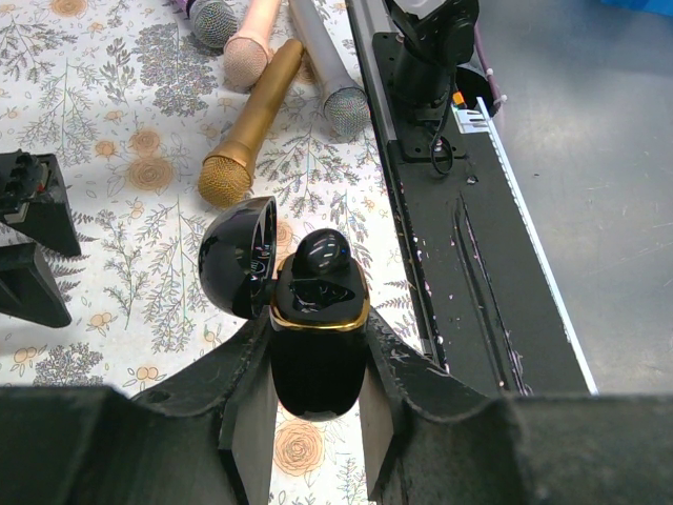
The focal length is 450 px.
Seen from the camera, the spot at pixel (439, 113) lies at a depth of twenty inches.
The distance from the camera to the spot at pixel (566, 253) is eighteen inches.
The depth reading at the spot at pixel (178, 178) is seventeen inches.
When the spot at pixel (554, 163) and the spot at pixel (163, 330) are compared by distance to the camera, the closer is the spot at pixel (163, 330).
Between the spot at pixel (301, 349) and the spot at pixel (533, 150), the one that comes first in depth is the spot at pixel (301, 349).
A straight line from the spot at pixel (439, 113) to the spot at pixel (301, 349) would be eighteen inches long.
